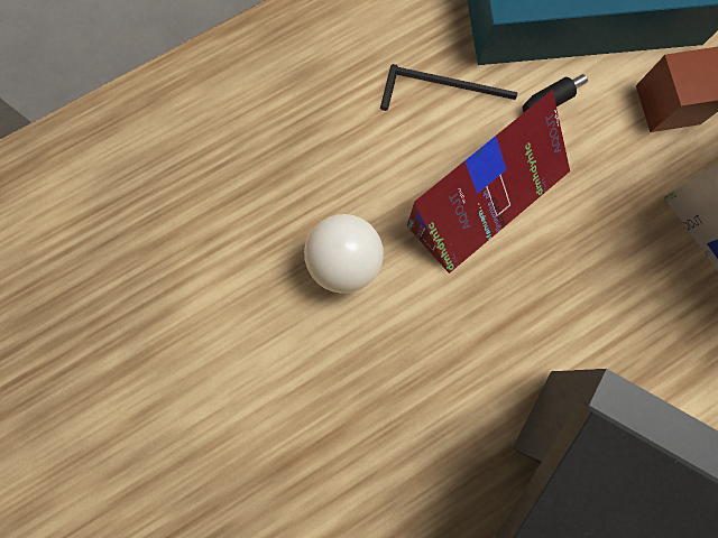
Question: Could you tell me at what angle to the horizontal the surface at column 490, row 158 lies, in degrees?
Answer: 49 degrees

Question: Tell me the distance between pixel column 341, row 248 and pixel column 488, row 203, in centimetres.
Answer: 8.3 centimeters

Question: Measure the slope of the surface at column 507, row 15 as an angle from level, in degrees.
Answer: 0 degrees

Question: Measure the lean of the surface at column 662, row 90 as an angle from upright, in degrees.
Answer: 0 degrees

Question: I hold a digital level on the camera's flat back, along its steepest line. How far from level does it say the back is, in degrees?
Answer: 12 degrees

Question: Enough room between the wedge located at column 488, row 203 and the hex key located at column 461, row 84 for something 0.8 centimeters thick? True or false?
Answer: true

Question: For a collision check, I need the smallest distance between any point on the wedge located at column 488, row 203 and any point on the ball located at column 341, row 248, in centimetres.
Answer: 1.9 centimeters

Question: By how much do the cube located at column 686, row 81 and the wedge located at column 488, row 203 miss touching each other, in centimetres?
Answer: 5.2 centimeters

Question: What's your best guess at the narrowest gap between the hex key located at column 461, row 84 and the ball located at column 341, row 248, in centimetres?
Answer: 7.2 centimeters

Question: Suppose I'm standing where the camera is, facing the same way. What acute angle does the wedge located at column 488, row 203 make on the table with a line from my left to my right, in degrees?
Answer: 40 degrees

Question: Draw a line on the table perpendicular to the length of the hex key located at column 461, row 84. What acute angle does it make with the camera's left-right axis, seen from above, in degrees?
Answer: 77 degrees

